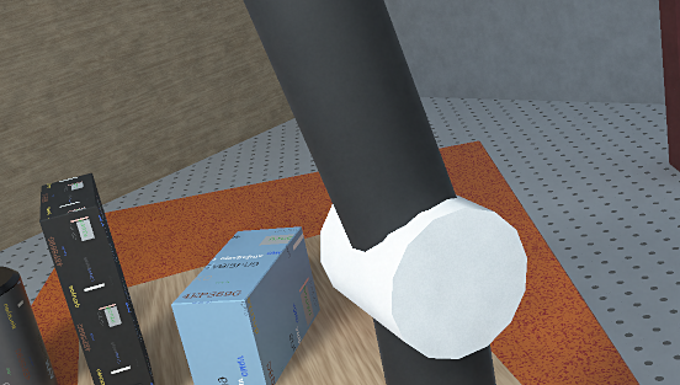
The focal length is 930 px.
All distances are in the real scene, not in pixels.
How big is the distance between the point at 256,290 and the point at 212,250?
0.321m

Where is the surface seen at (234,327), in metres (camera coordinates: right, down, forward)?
(-0.077, 0.099, 0.680)

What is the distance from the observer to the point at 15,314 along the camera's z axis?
71.5 cm

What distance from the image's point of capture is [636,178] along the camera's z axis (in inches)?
107.18

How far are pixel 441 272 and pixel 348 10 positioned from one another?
4.61 inches

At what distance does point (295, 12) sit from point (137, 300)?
1.983ft

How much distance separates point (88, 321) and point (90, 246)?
0.057 meters

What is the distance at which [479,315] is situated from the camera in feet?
1.344

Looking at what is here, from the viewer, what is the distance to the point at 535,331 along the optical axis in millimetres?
708

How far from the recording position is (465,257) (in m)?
0.399

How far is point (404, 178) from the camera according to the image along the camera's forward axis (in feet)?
1.282

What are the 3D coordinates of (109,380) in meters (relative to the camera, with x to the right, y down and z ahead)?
(-0.169, 0.138, 0.686)

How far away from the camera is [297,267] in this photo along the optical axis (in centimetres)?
77.0

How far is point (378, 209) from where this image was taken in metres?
0.395

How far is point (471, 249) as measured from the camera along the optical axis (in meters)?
0.399

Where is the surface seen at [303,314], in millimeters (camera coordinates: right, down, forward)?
(-30, 102, 774)
